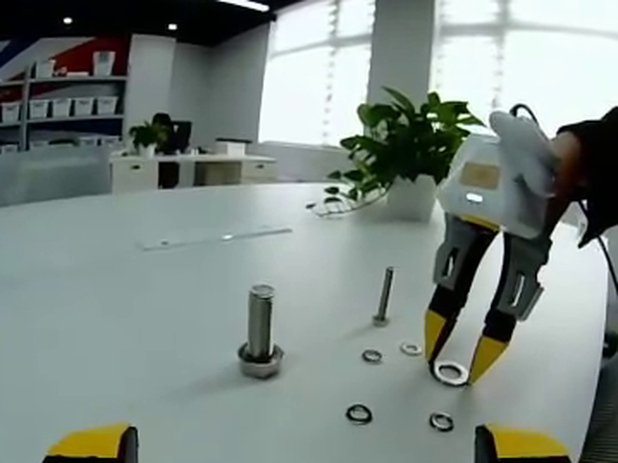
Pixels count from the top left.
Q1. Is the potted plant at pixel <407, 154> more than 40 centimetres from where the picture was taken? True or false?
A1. true

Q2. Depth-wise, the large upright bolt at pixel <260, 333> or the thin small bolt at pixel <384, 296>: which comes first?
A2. the large upright bolt

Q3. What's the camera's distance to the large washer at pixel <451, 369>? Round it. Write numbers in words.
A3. twenty-nine centimetres

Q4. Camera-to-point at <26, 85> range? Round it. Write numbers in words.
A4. three hundred ninety-three centimetres

